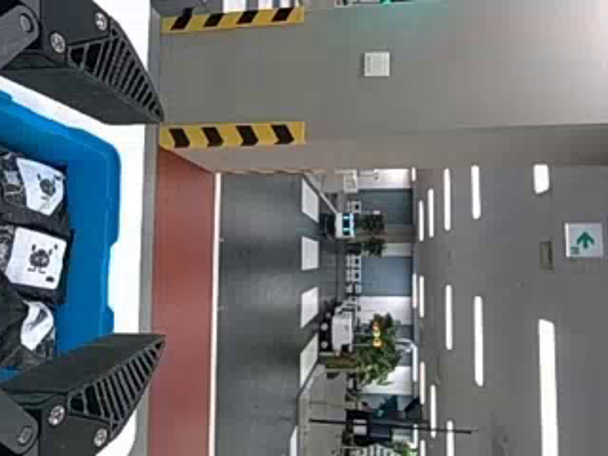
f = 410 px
Measured from the camera, point <544, 202> is twelve feet away.
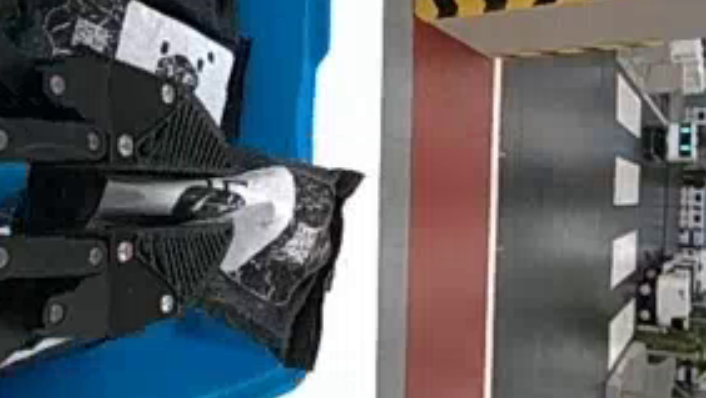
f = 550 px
Measured from the camera, point <669, 324> is twenty-three feet away.
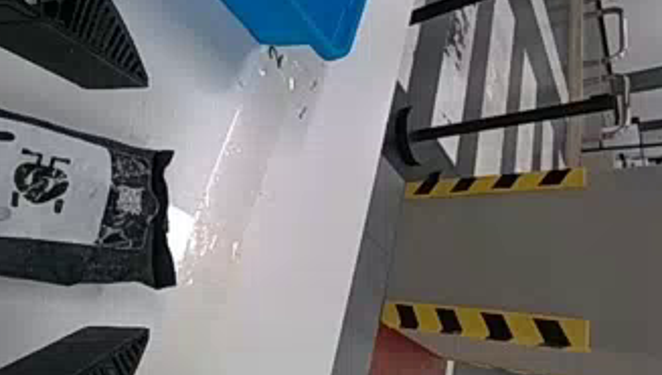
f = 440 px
Measured from the camera, point <654, 45> is twenty-eight feet away.
